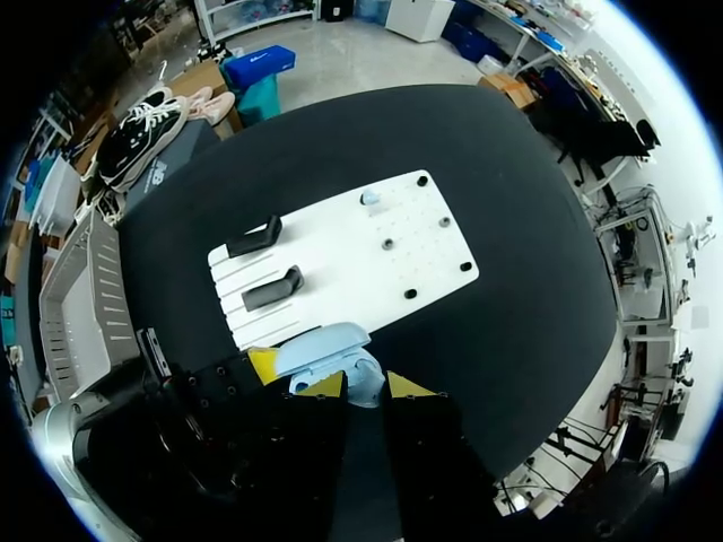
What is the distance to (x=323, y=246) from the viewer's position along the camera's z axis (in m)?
0.257

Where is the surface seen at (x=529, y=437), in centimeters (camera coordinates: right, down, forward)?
(27.9, 26.5, 27.2)

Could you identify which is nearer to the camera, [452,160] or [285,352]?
[285,352]

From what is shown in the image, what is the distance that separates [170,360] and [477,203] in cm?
47.3

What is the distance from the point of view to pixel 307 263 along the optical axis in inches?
9.93

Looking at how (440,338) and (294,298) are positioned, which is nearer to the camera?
(294,298)

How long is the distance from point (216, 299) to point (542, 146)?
2.182 feet

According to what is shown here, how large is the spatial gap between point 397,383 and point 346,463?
230 mm

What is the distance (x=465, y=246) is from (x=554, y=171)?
34.2cm

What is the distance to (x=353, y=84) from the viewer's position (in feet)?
3.928

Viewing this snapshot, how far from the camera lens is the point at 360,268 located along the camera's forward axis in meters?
0.259

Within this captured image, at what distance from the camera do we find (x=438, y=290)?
26.8cm

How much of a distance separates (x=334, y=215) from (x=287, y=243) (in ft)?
0.205

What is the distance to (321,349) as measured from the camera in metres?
0.103

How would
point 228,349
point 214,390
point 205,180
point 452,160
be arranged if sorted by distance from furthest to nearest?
1. point 452,160
2. point 205,180
3. point 228,349
4. point 214,390

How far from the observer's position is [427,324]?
10.61 inches

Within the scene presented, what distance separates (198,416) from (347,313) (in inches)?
7.06

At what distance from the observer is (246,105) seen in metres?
0.745

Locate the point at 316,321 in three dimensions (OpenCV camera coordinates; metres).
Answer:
(-0.052, 0.040, 0.247)

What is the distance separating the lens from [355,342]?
4.05 inches

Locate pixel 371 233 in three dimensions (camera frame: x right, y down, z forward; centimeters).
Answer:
(0.5, -5.7, 26.5)

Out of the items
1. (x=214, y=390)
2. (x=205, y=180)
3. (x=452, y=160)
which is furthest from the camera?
(x=452, y=160)

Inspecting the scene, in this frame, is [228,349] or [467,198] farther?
[467,198]
